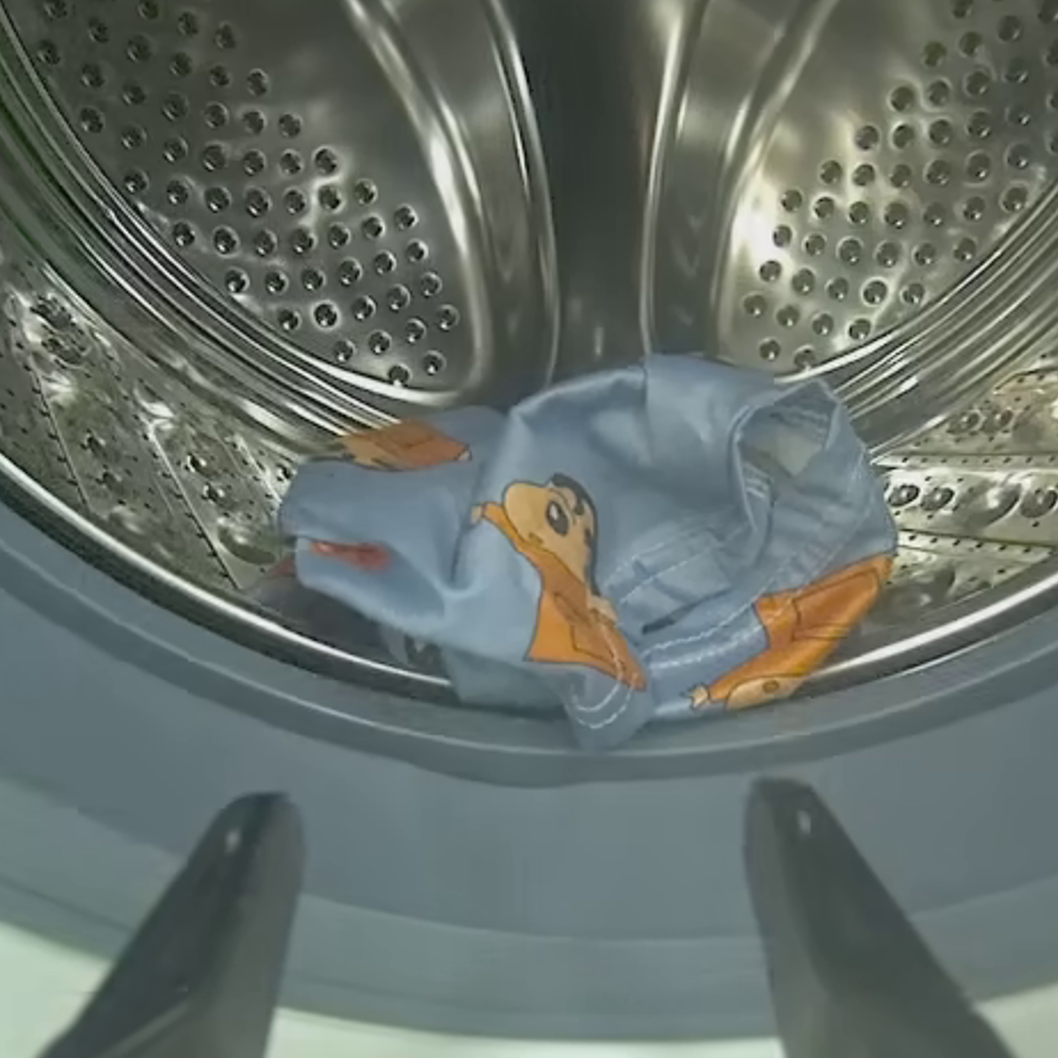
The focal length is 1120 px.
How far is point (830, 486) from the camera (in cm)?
23.0
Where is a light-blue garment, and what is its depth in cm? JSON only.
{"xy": [672, 479], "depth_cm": 22.8}
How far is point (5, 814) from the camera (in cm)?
15.9
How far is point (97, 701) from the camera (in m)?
0.182
